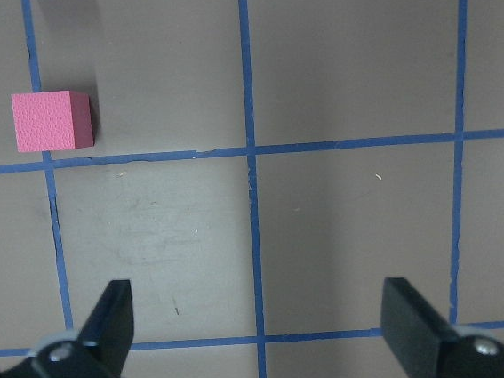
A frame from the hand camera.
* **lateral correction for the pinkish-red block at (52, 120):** 19.4 cm to the left
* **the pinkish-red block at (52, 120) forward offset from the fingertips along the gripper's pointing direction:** 27.3 cm
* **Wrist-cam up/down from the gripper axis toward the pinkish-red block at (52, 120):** up
